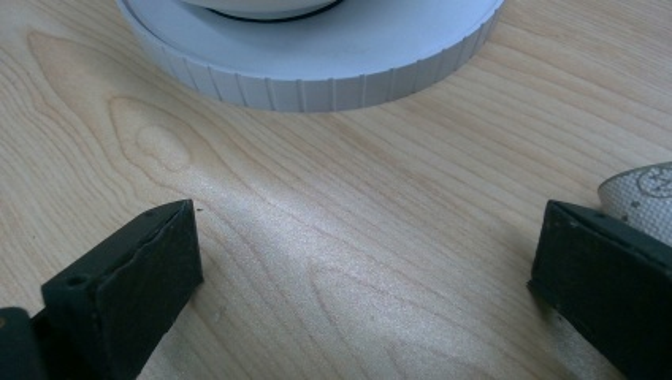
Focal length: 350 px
| distance from camera to pixel x=324, y=141 | 5 in |
| pixel x=439, y=56 z distance from camera | 5 in |
| more distant: pixel x=186, y=217 or pixel x=507, y=198 | Pixel x=507, y=198 |
| camera-to-pixel x=198, y=193 distance | 4 in |
| pixel x=374, y=220 depth from viewpoint | 4 in |
